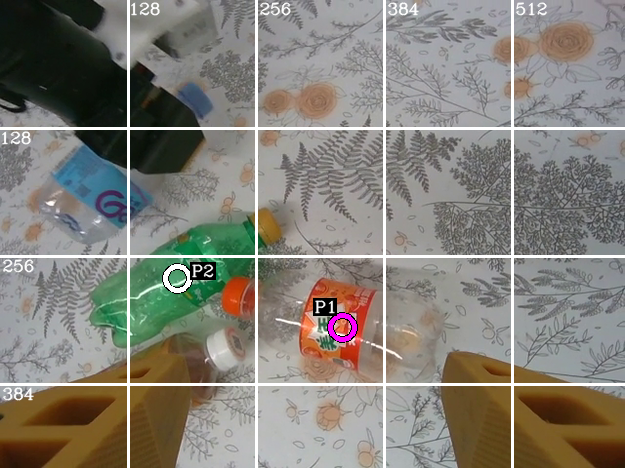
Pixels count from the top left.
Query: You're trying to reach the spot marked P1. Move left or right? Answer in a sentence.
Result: Pretty sure it's right.
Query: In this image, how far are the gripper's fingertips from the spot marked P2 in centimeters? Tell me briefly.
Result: Around 22.5cm, I'd say.
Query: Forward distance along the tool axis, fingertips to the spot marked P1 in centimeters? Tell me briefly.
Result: Something like 12.5cm.
